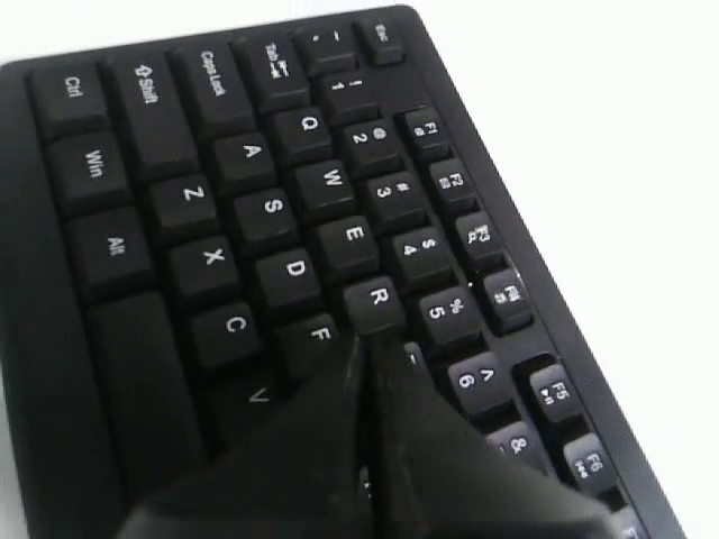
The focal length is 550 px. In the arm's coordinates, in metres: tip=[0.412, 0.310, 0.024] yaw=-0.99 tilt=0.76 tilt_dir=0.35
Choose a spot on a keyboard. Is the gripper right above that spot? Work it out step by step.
Keyboard: pixel (228, 199)
Where the gripper would land: (348, 410)
Error right in the picture ≈ -0.034 m
Error up in the picture ≈ 0.054 m
Picture right, in the arm's axes = (cos(yaw), sin(yaw)) = (cos(-0.99), sin(-0.99)) = (0.549, -0.836)
Picture up, in the arm's axes = (-sin(yaw), cos(yaw)) = (0.836, 0.549)
Move = error right · picture right + error up · picture up = -0.034 · (0.549, -0.836) + 0.054 · (0.836, 0.549) = (0.026, 0.058) m
Goal = tip + move = (0.412, 0.310) + (0.026, 0.058) = (0.438, 0.368) m
Length of the move = √(0.026² + 0.058²) = 0.064 m
Lined up (within 0.02 m)? 0.064 ≥ 0.02, so no
